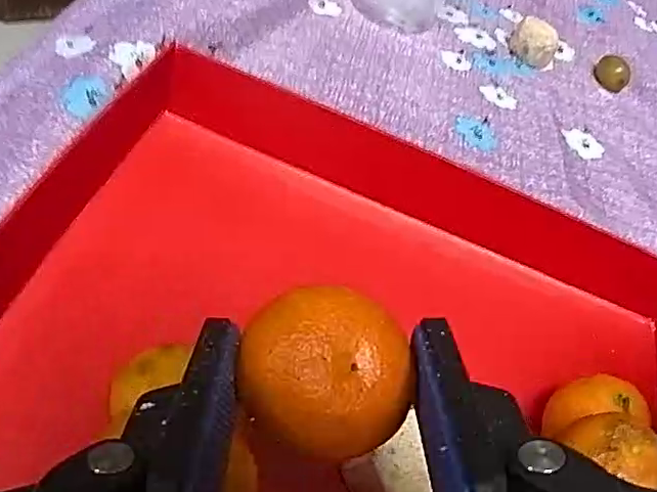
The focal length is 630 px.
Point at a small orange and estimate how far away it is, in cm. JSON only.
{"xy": [327, 375], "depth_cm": 10.2}
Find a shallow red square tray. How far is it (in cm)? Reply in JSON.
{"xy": [214, 190], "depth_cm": 22.2}
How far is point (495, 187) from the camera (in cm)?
22.5
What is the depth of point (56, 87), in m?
0.228
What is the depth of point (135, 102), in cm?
21.2
